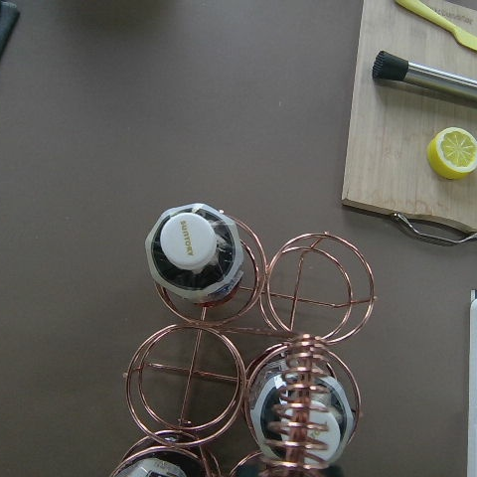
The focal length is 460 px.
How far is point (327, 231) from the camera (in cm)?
52.4
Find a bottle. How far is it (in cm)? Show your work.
Location: (192, 243)
Opposite edges: (149, 264), (240, 246)
Size in pixels = √((240 - 149)² + (264 - 246)²) = 93 px
Real size ≈ 6.6 cm
Depth = focal length · real size / size in pixels = 460 · 6.6 / 93 = 32.6 cm
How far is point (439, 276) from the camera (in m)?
0.536
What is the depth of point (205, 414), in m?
0.446
